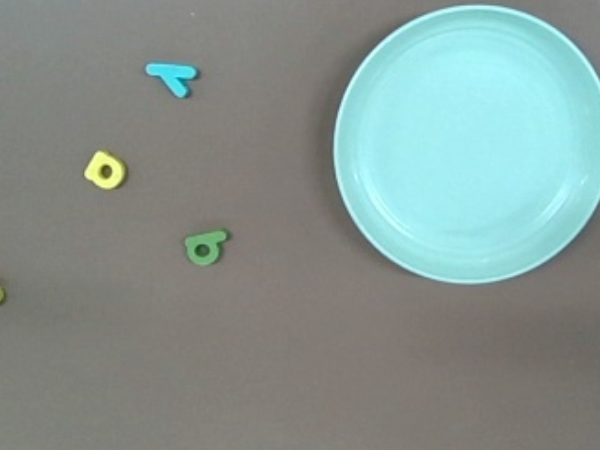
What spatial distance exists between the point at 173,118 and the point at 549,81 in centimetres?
27.5

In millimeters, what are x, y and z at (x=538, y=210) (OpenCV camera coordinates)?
(180, -11, 519)

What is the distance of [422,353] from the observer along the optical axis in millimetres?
564

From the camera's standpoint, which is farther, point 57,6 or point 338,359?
point 338,359

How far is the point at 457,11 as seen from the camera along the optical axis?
476 mm

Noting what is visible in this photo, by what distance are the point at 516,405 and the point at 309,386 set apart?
0.171 m

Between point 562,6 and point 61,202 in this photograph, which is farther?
point 61,202

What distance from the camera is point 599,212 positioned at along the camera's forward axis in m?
0.521

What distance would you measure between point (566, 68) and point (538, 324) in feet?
0.656

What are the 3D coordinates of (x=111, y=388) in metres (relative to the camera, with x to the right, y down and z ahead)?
(-0.153, 0.134, 0.599)

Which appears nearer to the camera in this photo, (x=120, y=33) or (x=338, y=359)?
(x=120, y=33)

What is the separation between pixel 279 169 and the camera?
1.768 feet

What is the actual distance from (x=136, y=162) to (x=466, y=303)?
275 millimetres

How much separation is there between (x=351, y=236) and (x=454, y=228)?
7.9 cm

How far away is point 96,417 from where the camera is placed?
0.607 metres

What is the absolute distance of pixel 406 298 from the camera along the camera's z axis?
0.553 meters

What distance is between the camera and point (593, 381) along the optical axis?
555mm

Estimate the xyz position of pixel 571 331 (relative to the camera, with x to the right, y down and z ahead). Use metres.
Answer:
(0.217, 0.085, 0.546)

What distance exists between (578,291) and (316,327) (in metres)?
0.209

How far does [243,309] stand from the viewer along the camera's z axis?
0.570 metres

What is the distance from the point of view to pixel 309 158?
0.534m

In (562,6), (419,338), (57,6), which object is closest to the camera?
(562,6)

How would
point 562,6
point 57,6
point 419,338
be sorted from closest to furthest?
point 562,6 < point 57,6 < point 419,338
